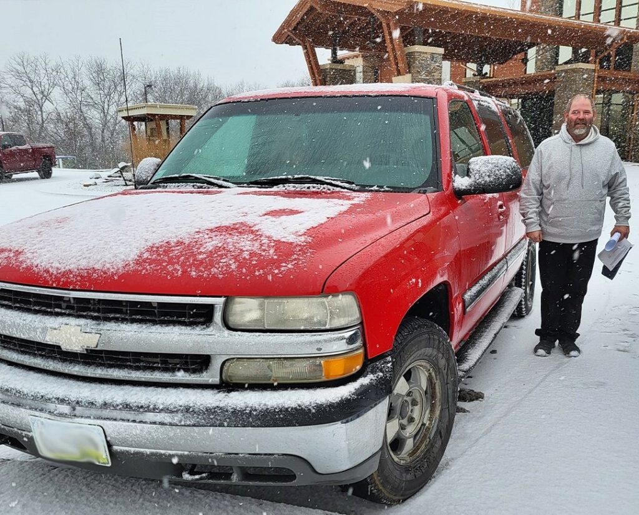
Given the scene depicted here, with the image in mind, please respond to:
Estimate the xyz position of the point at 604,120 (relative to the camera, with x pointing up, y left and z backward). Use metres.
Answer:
(5.96, -12.39, -23.59)

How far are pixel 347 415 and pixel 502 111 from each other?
3.71 metres

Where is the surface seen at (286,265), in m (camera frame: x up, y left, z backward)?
(-0.03, 0.11, -1.78)

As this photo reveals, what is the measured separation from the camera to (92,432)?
70.5 inches

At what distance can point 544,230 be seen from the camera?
4027mm

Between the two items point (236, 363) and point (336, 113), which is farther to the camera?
point (336, 113)

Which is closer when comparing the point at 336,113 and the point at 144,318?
the point at 144,318

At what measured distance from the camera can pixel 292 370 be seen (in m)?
1.78

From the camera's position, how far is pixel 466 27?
1580 centimetres

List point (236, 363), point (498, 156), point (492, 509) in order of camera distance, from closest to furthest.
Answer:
point (236, 363), point (492, 509), point (498, 156)

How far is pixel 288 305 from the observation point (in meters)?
1.76

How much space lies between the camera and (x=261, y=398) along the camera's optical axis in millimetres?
1747

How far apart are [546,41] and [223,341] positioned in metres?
19.0

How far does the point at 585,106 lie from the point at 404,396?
8.66 feet

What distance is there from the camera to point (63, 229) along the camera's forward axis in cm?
230

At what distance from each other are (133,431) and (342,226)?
1.03 metres

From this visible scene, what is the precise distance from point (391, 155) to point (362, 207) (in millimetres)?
637

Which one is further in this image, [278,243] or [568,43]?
[568,43]

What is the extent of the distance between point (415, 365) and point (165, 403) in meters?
1.04

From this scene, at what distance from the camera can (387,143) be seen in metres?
2.92

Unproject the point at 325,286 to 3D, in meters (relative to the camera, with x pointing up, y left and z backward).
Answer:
(-0.09, -0.02, -1.75)

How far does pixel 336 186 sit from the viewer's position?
2.72 meters

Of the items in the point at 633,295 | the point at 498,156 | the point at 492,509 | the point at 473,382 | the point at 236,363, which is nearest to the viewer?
the point at 236,363
